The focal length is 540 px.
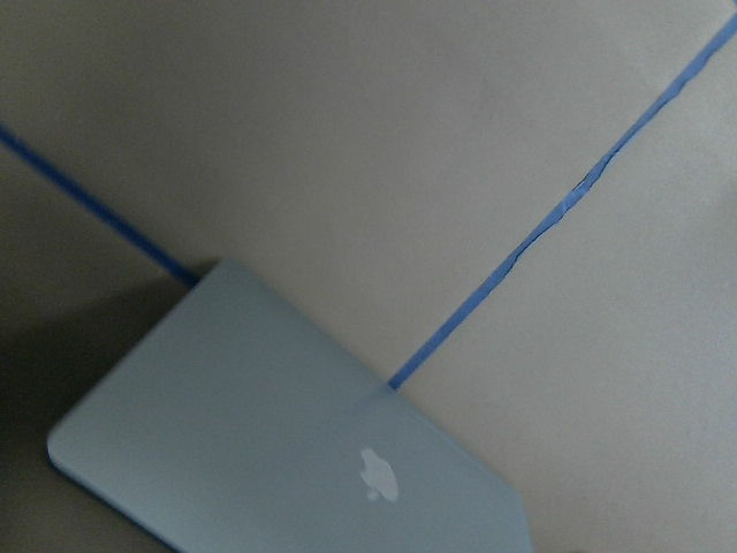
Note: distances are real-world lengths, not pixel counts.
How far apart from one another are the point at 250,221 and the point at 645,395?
335 millimetres

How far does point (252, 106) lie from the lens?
35.8cm

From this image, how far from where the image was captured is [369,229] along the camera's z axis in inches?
15.05

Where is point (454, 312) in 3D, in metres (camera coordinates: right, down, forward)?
(0.064, 0.025, 0.401)

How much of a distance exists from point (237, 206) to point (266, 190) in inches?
0.91

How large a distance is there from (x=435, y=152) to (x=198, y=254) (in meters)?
0.181

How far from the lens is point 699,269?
404 mm

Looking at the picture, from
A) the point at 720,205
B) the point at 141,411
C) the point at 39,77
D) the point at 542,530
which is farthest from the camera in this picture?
the point at 542,530

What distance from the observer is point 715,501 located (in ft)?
1.490

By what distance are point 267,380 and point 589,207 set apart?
0.257 metres

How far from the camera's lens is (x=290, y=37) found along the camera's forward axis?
1.144ft

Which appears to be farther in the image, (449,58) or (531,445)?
(531,445)

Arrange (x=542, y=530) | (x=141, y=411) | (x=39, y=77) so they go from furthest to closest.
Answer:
(x=542, y=530) → (x=39, y=77) → (x=141, y=411)

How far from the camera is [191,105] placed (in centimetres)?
35.5

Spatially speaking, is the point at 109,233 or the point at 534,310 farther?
the point at 534,310

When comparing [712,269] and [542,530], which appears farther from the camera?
[542,530]

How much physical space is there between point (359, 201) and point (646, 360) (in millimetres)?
256

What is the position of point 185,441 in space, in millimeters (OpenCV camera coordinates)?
(-78, 69, 228)

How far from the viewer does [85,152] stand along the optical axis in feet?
1.175

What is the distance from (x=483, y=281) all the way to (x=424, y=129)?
0.387 feet

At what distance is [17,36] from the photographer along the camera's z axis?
33.9 centimetres

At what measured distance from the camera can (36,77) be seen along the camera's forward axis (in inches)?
13.59

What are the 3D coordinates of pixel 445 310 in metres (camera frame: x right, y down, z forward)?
(0.057, 0.023, 0.400)
